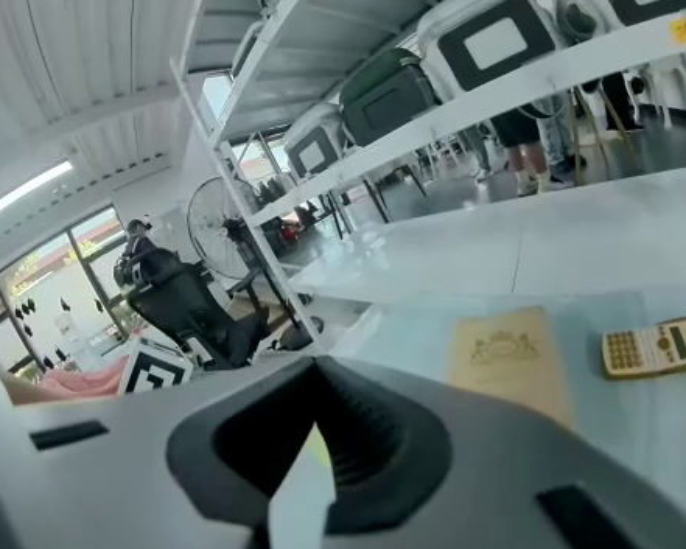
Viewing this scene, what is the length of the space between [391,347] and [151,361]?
0.418 meters

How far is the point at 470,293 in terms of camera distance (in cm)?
51.8

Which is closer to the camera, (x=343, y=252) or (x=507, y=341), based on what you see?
(x=507, y=341)

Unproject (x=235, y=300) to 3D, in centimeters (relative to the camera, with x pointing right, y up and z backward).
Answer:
(-176.1, -47.6, -365.7)

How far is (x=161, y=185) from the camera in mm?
3121

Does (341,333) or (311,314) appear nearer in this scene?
(341,333)

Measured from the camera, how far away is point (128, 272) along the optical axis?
0.868 meters

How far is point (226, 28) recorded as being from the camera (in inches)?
24.13

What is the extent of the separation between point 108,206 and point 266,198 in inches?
116.57

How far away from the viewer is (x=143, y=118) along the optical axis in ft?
6.417

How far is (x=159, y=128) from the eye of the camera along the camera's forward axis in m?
2.358

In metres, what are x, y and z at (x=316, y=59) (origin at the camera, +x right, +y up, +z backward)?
(-0.078, 0.792, -0.650)

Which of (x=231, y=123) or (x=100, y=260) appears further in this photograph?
(x=100, y=260)

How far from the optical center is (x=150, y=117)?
2.015 metres

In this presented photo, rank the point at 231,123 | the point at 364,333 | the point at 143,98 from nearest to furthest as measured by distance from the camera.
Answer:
the point at 231,123 < the point at 364,333 < the point at 143,98

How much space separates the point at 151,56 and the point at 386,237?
271.0 centimetres

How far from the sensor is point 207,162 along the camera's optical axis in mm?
3619

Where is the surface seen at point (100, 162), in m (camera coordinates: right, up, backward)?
(-3.515, 1.511, -2.093)

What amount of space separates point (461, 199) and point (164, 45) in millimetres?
3449

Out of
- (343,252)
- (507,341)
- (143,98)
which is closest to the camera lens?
(507,341)

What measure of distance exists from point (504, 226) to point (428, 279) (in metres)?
0.343

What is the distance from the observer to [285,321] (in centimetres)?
230.8

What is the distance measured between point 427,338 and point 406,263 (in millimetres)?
380
